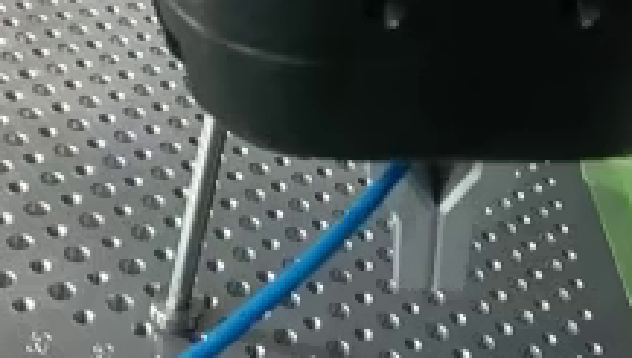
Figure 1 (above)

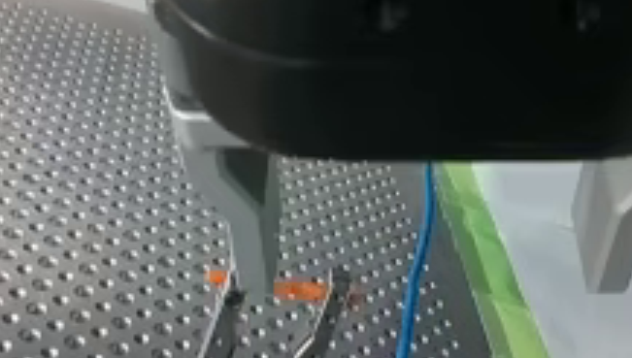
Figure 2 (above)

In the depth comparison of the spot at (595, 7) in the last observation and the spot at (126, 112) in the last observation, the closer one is the spot at (595, 7) in the last observation.
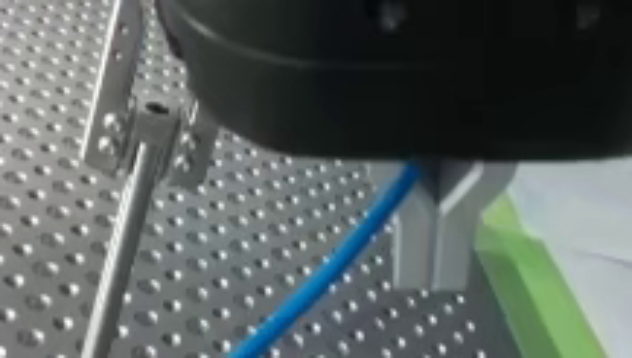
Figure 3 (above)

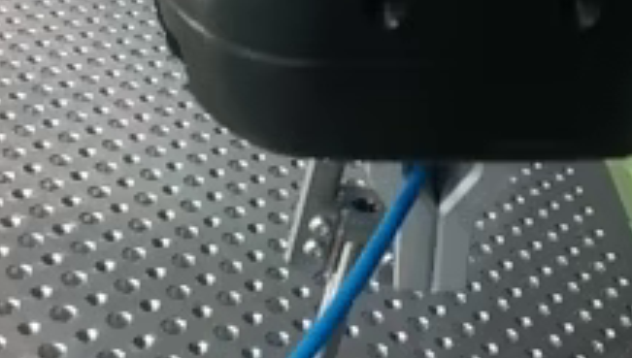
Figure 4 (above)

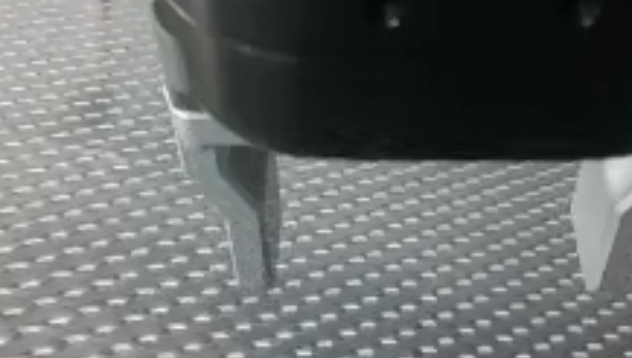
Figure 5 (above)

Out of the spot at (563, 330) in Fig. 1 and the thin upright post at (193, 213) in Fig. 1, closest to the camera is the thin upright post at (193, 213) in Fig. 1.
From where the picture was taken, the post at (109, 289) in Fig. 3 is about 26.0 cm away.
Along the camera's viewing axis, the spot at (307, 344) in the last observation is 41.7 cm out.
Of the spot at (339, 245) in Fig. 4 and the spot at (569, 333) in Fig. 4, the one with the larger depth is the spot at (569, 333) in Fig. 4.
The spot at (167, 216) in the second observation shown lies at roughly 54.1 cm from the camera.
